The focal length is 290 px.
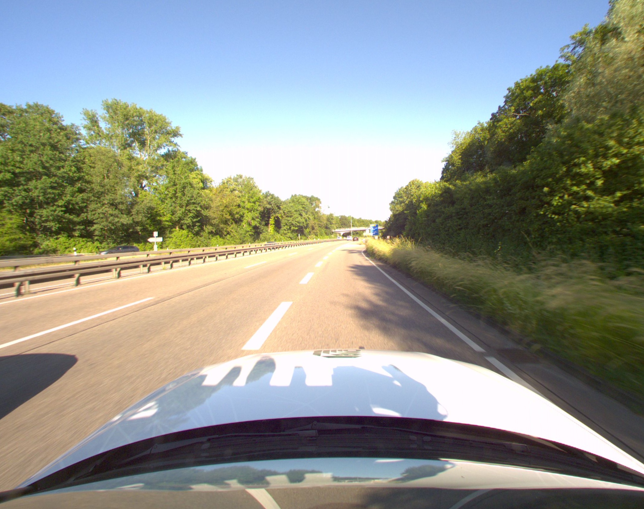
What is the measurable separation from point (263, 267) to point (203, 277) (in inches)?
159

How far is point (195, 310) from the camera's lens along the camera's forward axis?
6.55 metres

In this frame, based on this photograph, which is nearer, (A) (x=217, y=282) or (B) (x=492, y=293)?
(B) (x=492, y=293)

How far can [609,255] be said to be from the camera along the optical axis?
24.3 ft

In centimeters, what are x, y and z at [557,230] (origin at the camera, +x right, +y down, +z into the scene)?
(766, -78, 917)

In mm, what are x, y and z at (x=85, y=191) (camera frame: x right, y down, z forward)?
(-31913, -8465, 40379)

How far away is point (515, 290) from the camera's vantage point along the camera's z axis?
467 centimetres

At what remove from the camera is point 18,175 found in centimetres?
3704

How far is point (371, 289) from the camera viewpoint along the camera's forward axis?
28.0 ft

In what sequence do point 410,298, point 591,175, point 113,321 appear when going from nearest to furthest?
point 113,321
point 410,298
point 591,175

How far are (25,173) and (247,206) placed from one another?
44.6 m

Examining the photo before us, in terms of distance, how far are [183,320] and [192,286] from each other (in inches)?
171

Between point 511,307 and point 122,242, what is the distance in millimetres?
55738

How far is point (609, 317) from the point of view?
2.96m

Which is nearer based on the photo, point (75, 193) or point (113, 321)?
point (113, 321)

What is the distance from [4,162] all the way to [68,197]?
6.27 metres

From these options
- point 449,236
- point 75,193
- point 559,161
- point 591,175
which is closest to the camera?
point 591,175

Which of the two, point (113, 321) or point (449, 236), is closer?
point (113, 321)

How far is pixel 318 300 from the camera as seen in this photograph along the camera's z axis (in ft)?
23.9

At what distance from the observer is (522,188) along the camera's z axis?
1086 centimetres

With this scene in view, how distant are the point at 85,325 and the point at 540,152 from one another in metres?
13.7

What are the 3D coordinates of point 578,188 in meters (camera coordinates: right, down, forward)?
(7.71, -1.95, 8.39)

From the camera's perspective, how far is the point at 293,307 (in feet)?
21.4
